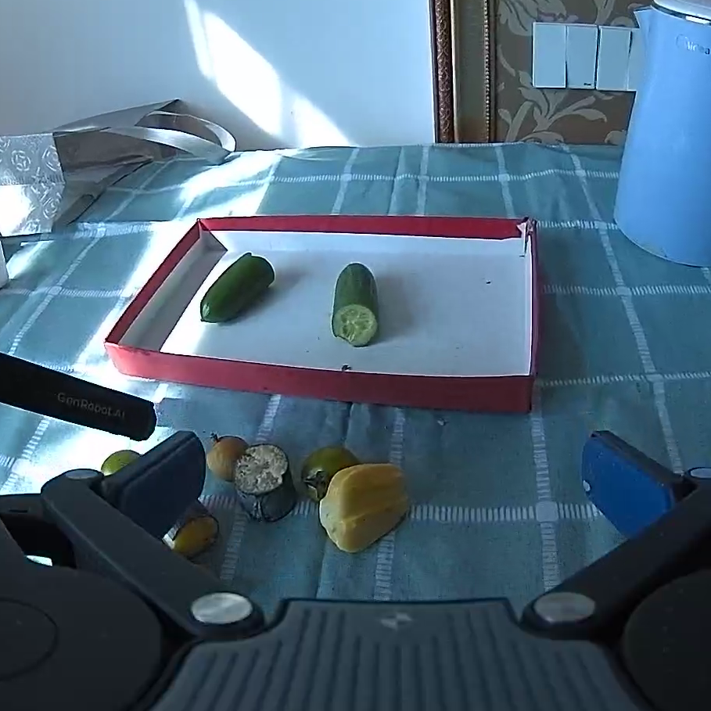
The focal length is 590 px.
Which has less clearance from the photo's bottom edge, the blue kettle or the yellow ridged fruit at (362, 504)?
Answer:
the yellow ridged fruit
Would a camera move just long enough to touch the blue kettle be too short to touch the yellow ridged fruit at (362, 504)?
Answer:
no
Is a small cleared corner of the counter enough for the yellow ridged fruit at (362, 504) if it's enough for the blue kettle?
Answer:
yes
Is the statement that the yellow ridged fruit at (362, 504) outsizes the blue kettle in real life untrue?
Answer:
yes
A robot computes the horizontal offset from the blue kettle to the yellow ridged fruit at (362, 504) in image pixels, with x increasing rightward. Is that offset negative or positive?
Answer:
negative
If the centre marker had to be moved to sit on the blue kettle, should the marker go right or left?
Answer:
right
